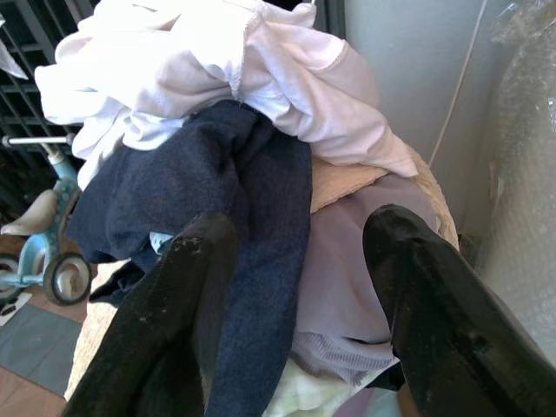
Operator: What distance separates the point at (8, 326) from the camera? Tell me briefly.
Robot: Around 43 inches.
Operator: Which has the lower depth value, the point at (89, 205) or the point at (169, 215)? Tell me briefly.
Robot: Closer: the point at (169, 215)
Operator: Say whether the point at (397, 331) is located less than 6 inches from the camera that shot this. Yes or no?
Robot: Yes.
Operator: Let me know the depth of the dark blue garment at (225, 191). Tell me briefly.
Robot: Looks like 7 inches.
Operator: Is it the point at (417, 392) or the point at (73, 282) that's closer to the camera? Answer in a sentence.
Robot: It's the point at (417, 392).
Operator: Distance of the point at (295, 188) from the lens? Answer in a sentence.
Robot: The depth is 8 inches.
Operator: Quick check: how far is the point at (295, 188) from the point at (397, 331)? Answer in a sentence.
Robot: It comes to 5 inches.
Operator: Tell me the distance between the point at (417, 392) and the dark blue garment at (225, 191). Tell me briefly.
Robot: 5 inches
